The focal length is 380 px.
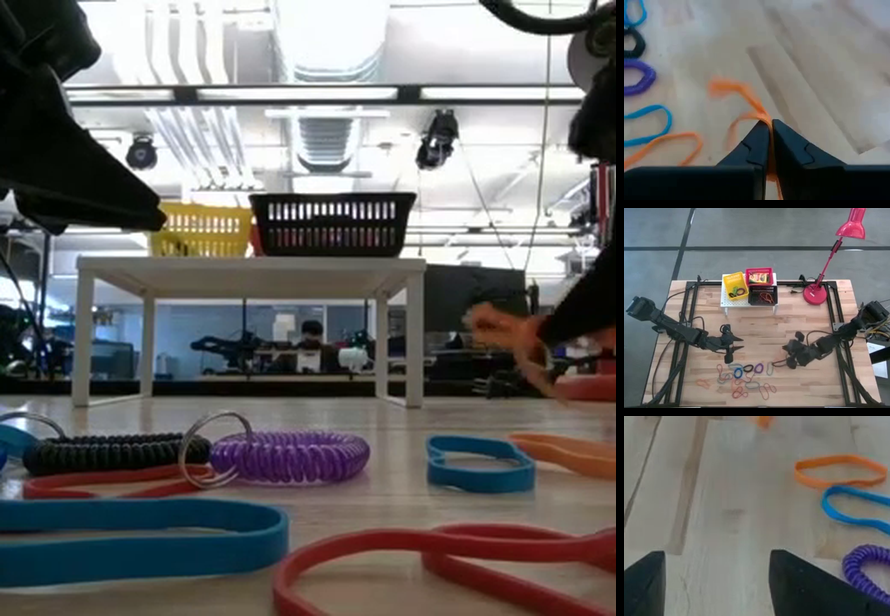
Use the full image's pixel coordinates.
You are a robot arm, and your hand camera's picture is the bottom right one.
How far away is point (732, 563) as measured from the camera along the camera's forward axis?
0.251 metres

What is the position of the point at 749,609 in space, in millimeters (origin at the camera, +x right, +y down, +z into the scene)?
(-6, 55, 231)

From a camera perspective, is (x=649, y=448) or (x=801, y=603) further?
(x=649, y=448)

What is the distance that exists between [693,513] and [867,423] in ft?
0.665

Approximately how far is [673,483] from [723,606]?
109 millimetres

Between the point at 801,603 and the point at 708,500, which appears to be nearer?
the point at 801,603

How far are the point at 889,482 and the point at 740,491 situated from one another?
12.2 centimetres

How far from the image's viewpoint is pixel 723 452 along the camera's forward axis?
32.3 cm

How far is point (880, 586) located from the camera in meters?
0.258

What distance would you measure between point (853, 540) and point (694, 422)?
17.4 cm

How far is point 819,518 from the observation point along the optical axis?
28.9cm

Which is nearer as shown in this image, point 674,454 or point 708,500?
point 708,500

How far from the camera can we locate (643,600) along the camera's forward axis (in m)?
0.071

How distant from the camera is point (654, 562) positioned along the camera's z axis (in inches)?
3.64

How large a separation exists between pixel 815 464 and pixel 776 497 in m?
0.054

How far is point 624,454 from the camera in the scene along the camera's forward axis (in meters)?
0.305

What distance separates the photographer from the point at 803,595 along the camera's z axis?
0.088 metres

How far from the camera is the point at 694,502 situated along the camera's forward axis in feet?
0.923

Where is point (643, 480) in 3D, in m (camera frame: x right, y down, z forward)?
(-0.090, -0.028, 0.287)

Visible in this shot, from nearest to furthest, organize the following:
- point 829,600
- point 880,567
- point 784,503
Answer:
point 829,600 < point 880,567 < point 784,503

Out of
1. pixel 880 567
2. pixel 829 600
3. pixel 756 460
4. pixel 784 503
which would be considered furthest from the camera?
pixel 756 460

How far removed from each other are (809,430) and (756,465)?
0.073 meters

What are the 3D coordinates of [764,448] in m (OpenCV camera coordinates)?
(0.005, -0.059, 0.334)
